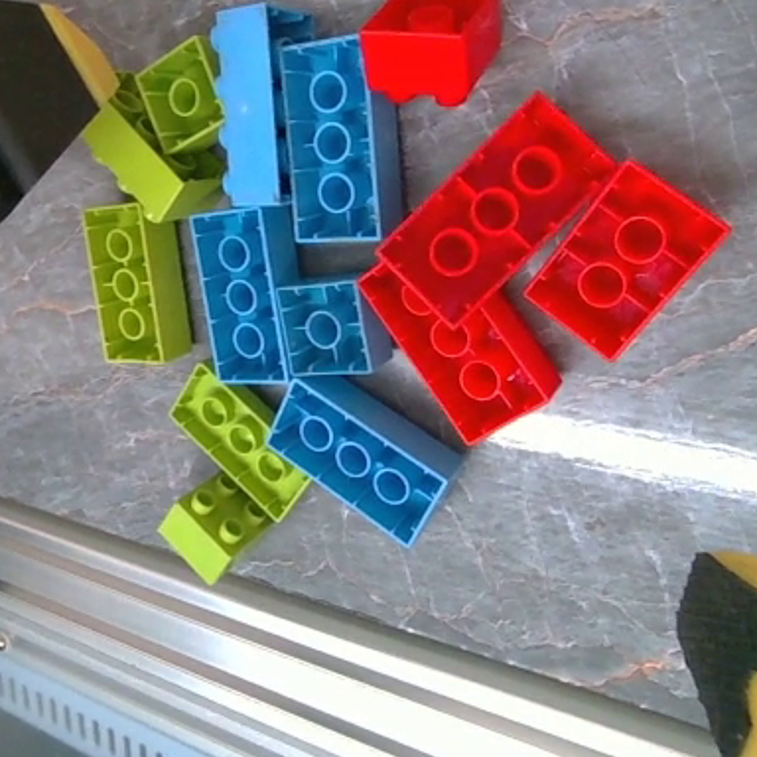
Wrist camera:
If this photo were flipped vertically, which side of the blue lego near (247, 32) would the red lego near (641, 239) appear on, left or right?
Answer:
right
If a laser pointer held at the red lego near (641, 239) put its dot on the blue lego near (247, 32), in which direction across the image was it shining, left or right?
Answer:
left
If you crop this photo from the bottom edge upward, is the red lego near (641, 239) the last of the two to be cut away, compared with the blue lego near (247, 32)?
Answer:
no
